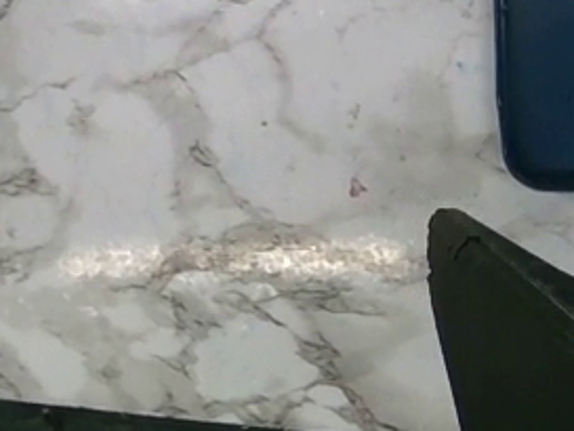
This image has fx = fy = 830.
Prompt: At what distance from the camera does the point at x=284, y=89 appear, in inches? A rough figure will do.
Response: 14

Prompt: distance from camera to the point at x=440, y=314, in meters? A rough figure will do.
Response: 0.14

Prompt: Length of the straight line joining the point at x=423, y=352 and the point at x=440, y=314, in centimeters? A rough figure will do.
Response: 21

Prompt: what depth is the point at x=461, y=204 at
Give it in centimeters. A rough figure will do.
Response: 34

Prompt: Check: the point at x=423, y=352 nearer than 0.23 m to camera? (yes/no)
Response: no

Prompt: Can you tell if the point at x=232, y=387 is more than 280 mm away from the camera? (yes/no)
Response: yes

